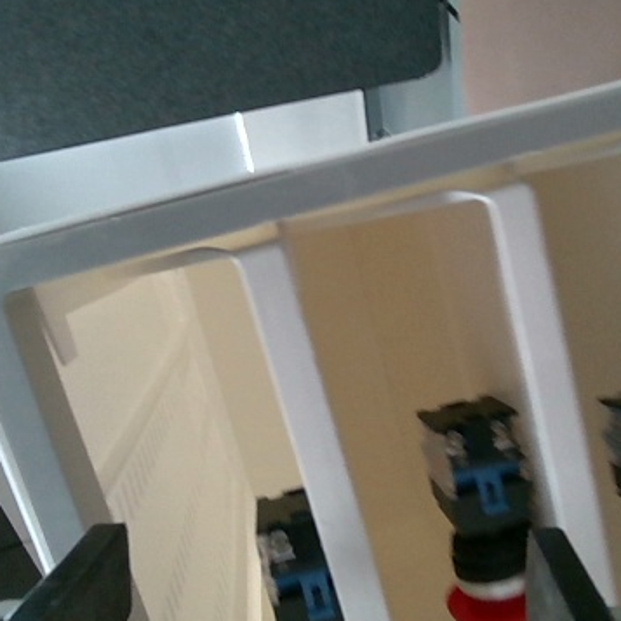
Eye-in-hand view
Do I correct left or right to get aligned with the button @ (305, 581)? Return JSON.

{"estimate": "left"}

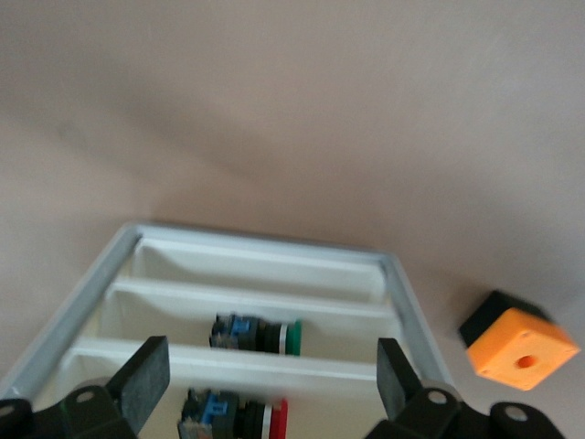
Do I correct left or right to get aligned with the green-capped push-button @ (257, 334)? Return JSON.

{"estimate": "left"}

